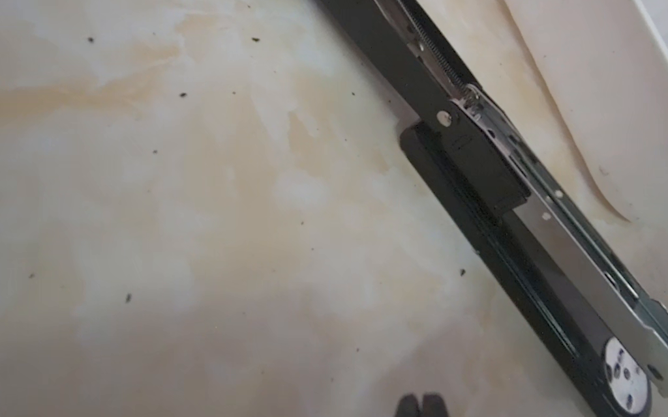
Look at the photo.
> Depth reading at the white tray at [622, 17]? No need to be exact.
~0.17m
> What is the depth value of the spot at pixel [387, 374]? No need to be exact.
~0.14m
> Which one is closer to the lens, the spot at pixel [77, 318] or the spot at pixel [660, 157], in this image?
the spot at pixel [77, 318]
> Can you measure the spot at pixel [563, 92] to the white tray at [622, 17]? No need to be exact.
~0.05m
